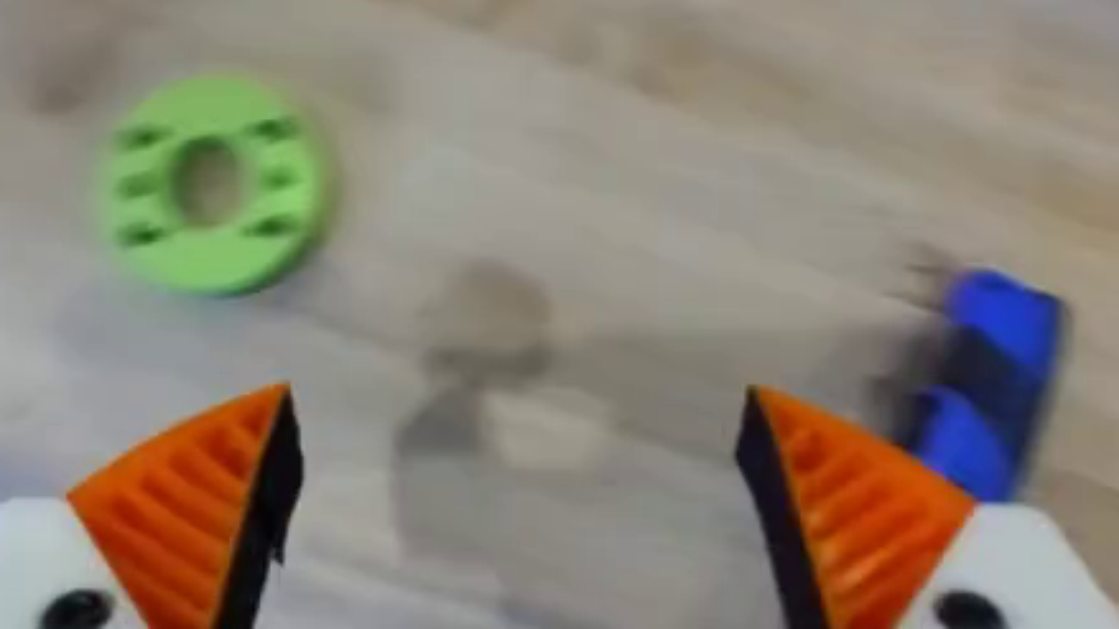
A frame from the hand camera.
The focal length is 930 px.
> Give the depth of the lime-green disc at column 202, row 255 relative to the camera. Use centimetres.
37.4 cm
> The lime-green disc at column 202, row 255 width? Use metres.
0.090 m
